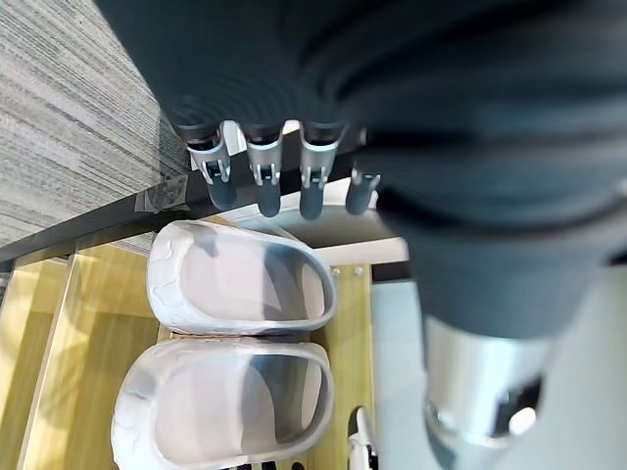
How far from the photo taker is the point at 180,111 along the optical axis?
8.0 cm

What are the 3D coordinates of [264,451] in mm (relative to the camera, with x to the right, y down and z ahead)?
(-40, 149, 227)

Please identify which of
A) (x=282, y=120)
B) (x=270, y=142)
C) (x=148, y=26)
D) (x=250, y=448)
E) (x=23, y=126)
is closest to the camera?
(x=148, y=26)

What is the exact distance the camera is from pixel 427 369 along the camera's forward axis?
0.079 metres

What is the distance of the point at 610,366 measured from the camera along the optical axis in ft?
0.794

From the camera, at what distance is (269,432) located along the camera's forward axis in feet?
0.788

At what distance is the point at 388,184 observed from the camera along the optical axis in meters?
0.063

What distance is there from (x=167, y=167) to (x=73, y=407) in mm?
547

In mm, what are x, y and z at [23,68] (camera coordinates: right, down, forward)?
(-482, -308, 483)

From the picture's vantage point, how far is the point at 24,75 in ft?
1.590

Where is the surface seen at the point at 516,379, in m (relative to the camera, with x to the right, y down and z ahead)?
(0.043, 0.027, 0.064)

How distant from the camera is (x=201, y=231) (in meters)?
0.213

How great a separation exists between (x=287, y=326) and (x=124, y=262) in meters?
0.228

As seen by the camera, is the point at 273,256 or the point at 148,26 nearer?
the point at 148,26

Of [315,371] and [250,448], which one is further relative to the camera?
[315,371]

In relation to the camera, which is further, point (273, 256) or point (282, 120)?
point (273, 256)

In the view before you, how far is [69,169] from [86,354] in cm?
39.3

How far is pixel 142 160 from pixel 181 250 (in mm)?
574

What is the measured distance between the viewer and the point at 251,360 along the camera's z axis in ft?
0.804

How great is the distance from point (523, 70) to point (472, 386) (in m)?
0.061

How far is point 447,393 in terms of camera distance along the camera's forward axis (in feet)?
0.238

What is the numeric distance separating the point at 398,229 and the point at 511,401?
46 mm

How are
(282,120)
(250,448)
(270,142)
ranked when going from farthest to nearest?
(250,448), (270,142), (282,120)
